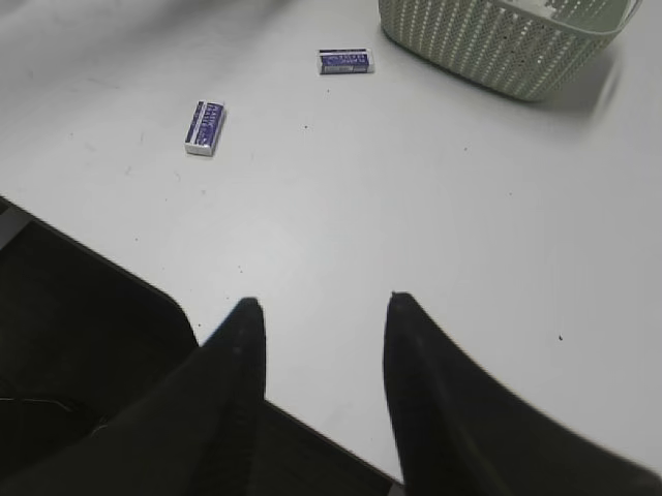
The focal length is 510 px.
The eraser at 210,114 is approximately 2.2 centimeters in width.
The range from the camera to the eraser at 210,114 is 39.0 centimeters.
